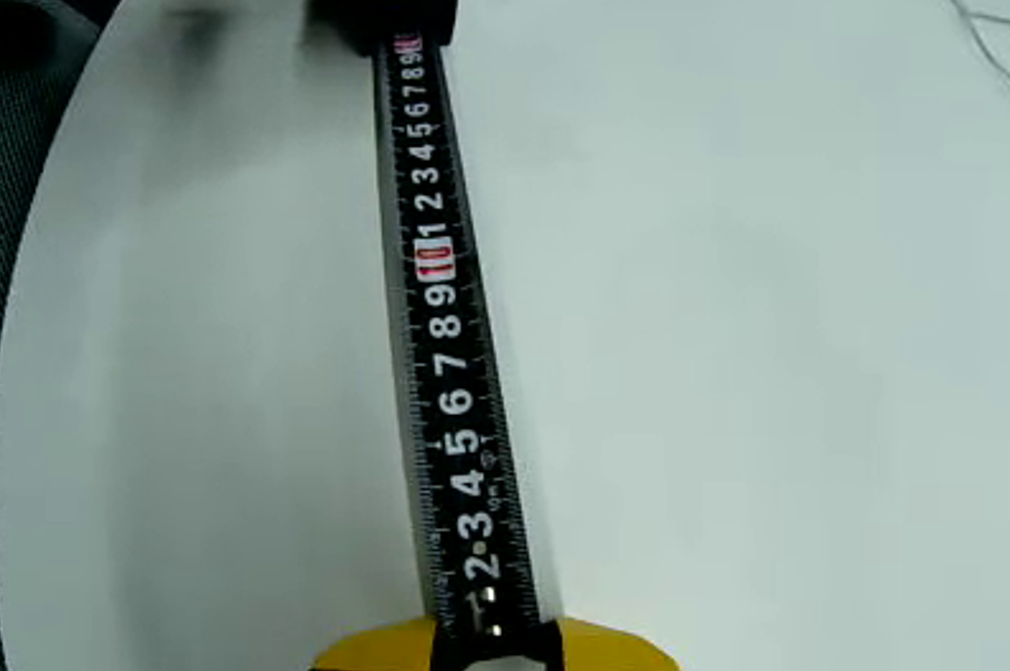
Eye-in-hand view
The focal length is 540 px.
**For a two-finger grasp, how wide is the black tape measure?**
~21 mm

